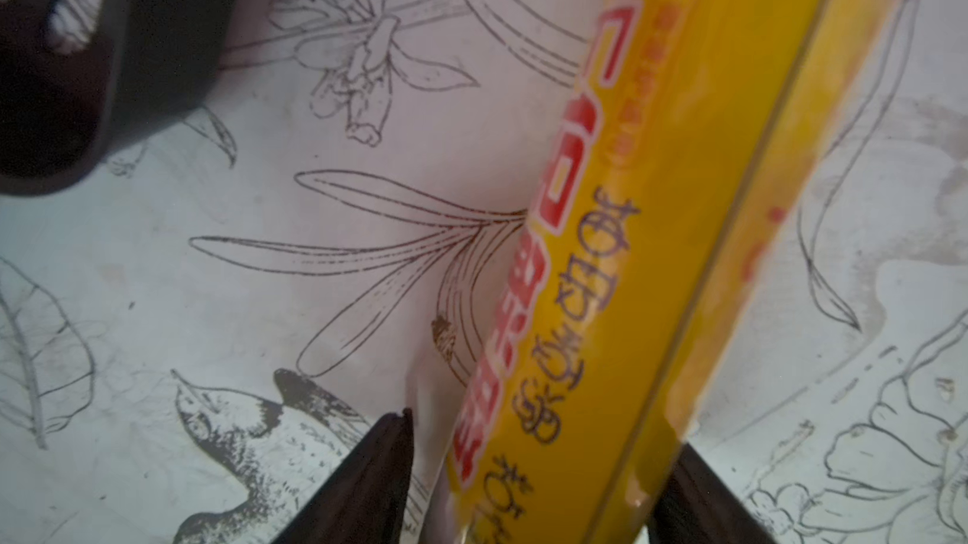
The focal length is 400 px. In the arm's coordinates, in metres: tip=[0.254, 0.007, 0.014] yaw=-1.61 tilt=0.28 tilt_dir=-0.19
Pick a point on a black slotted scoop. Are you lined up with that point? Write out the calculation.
Black slotted scoop: pixel (71, 20)
Spot straight below the gripper: (528, 417)
Gap right in the image ~ -0.094 m
Gap up in the image ~ 0.089 m
Image right, in the arm's axes = (cos(yaw), sin(yaw)) = (cos(-1.61), sin(-1.61)) = (-0.039, -0.999)
Image up, in the arm's axes = (-sin(yaw), cos(yaw)) = (0.999, -0.039)
Move = gap right * image right + gap up * image up = -0.094 * (-0.039, -0.999) + 0.089 * (0.999, -0.039) = (0.093, 0.090) m
New position = tip + move = (0.254, 0.007) + (0.093, 0.090) = (0.347, 0.097) m
Length of the move = sqrt(0.093**2 + 0.090**2) = 0.129 m
Lined up (within 0.02 m)? 0.129 >= 0.02, so no
